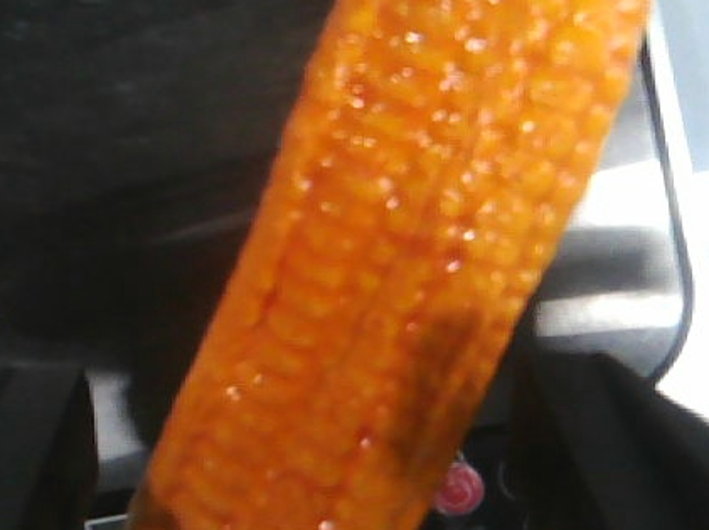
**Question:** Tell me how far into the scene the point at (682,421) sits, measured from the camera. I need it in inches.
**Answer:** around 3.9in

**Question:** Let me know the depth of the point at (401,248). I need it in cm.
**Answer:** around 10.2cm

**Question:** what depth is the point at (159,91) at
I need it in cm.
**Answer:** around 13.6cm

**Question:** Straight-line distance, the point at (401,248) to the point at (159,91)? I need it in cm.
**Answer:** around 5.8cm

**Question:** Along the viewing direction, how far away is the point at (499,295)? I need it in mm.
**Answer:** around 105mm

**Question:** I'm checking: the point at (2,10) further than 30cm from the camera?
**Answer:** no

